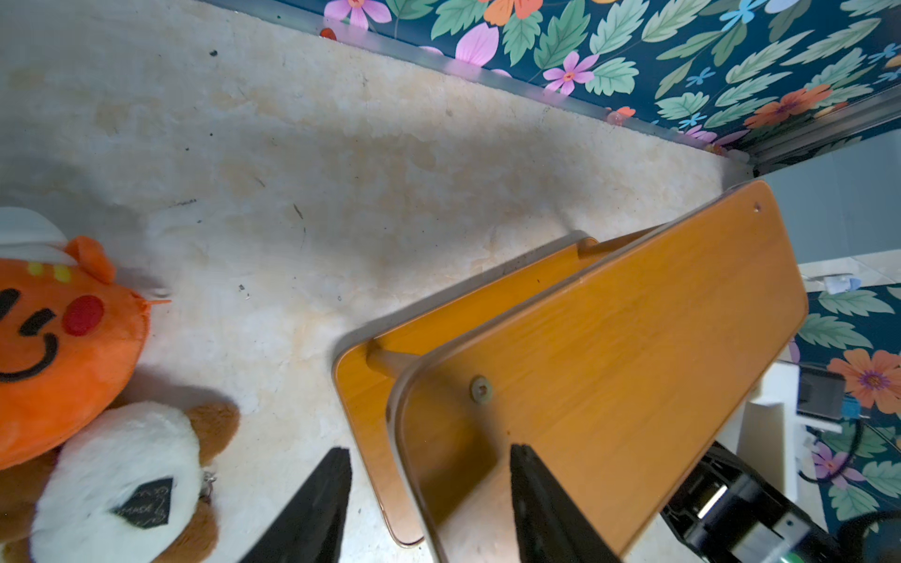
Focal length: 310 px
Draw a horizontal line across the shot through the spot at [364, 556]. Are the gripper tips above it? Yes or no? yes
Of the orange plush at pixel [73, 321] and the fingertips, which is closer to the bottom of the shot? the fingertips
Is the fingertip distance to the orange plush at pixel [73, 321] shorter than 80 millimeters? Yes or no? no
